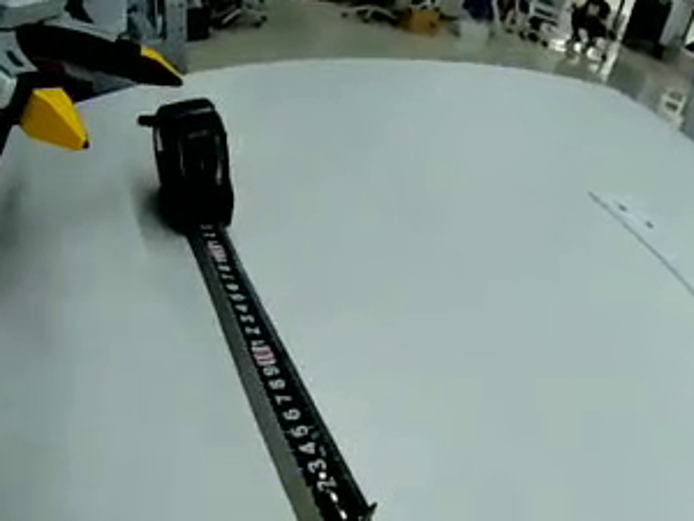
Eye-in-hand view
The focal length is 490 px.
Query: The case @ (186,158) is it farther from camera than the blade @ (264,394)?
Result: yes
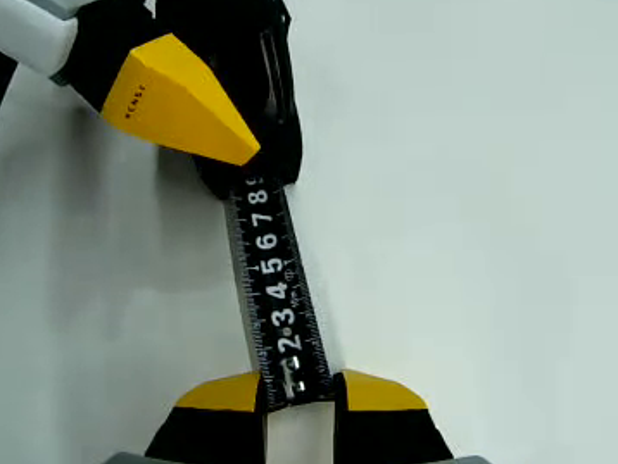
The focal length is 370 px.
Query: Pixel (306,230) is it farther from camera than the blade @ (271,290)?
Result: yes
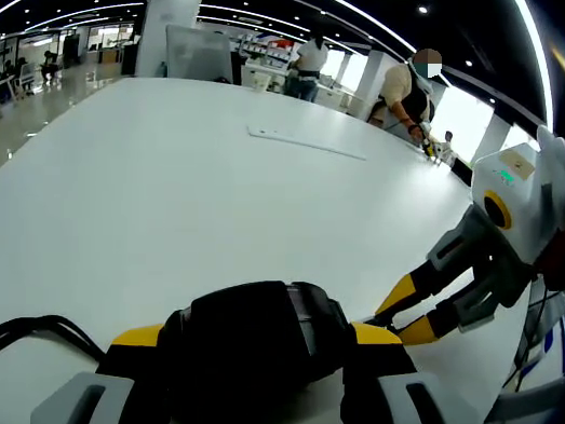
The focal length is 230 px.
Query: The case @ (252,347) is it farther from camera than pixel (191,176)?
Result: no
